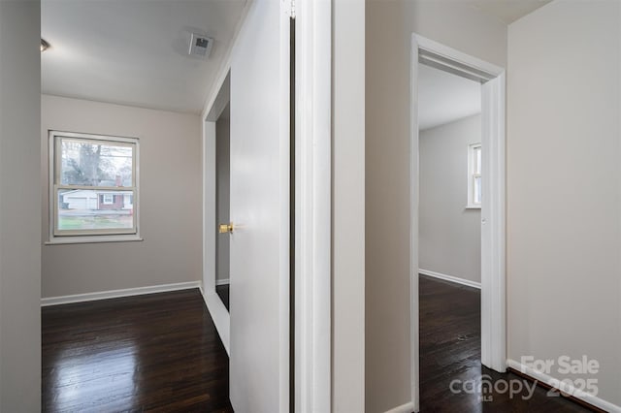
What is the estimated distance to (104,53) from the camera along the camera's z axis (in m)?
2.22

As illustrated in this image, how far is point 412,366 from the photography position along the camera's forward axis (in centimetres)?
143

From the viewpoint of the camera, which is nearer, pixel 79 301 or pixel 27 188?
pixel 27 188

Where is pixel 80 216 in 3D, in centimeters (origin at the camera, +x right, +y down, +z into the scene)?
(-273, 12, 326)

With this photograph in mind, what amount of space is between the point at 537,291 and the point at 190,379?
7.46ft

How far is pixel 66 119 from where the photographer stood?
315cm

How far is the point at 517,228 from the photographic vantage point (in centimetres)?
182

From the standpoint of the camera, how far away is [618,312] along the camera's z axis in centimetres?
142

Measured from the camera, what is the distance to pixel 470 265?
12.6 ft

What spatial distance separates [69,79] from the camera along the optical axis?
2.70 meters

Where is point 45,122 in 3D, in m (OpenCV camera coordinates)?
(-2.94, -0.93, 3.04)

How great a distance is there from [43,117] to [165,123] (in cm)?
122

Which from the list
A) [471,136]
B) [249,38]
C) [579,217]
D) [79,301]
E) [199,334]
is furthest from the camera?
[471,136]

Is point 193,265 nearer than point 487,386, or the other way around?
point 487,386

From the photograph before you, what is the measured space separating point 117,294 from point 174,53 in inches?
113

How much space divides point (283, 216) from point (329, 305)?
11.9 inches

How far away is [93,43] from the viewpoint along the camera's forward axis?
2.06 metres

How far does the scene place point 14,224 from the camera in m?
0.80

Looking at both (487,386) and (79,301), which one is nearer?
(487,386)

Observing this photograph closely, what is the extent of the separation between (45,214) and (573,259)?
472 centimetres

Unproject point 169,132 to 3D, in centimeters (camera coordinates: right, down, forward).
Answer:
(-188, -99, 365)

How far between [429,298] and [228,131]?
3.60 meters

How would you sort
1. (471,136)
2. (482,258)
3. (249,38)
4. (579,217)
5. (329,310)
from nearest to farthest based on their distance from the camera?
(329,310) < (249,38) < (579,217) < (482,258) < (471,136)
